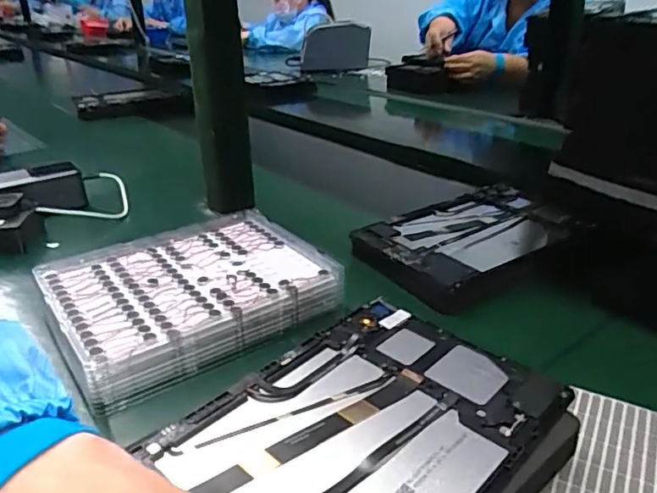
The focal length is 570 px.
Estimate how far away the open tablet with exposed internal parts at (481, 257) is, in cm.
60.3
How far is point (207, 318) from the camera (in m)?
0.47
